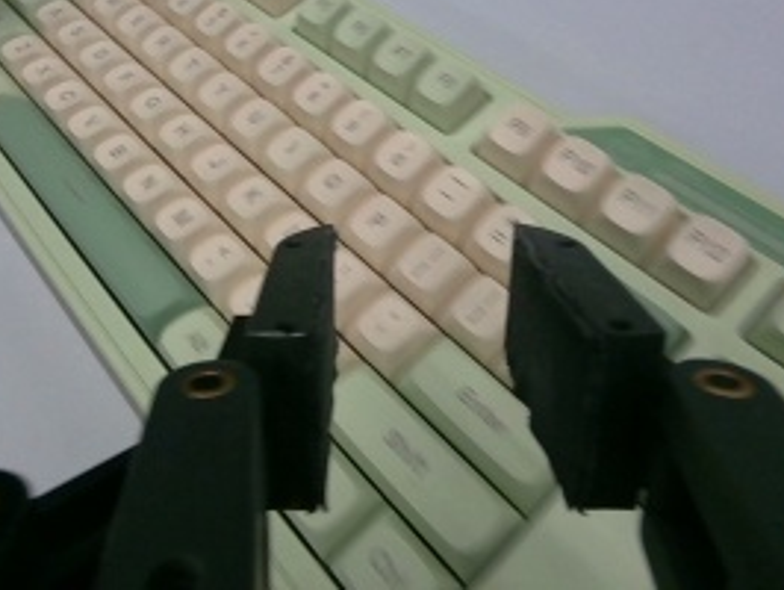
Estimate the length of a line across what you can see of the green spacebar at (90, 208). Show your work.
Physical span ≈ 1.6 cm
Edge pixels: (66, 228), (109, 193)
Span in the image = sqrt((109 - 66)^2 + (228 - 193)^2) = 55 px
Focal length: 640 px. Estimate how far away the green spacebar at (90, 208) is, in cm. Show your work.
Distance from the camera = focal length * physical span / span in the image = 640 * 1.6 / 55 = 18.6 cm
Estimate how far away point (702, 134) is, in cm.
21.7
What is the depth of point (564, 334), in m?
0.078
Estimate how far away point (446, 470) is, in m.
0.137
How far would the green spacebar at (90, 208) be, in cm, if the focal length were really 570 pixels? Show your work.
Distance from the camera = focal length * physical span / span in the image = 570 * 1.6 / 55 = 16.6 cm
